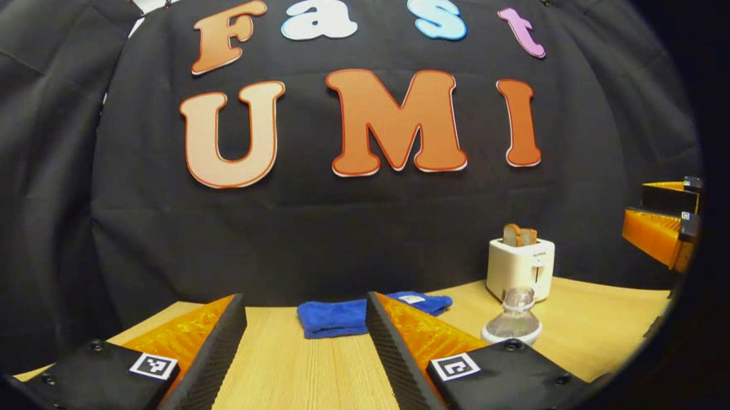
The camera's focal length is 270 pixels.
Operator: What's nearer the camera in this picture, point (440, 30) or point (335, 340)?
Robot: point (335, 340)
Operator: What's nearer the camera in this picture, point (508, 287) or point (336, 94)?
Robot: point (508, 287)
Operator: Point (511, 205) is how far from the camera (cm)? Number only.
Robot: 68.9
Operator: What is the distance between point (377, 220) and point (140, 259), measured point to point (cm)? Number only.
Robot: 71.3
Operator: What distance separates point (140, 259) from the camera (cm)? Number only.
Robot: 56.2
